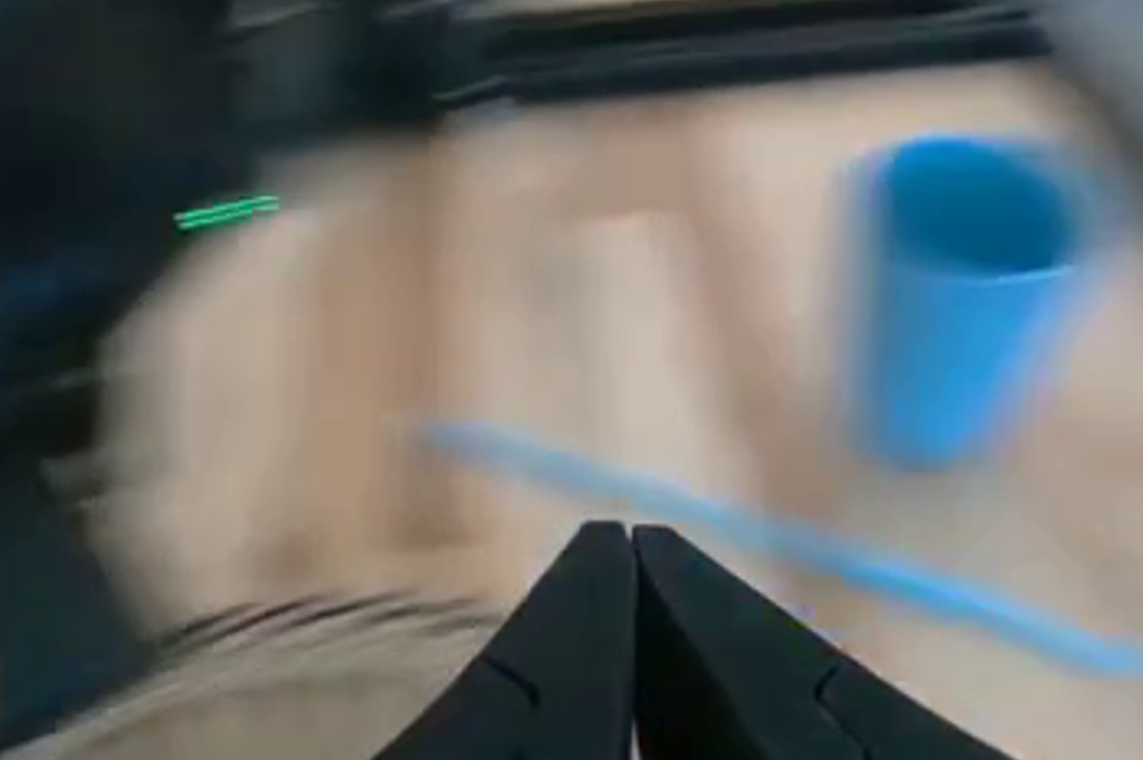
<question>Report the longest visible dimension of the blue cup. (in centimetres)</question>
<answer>11.5</answer>
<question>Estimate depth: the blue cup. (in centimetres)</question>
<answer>38.4</answer>
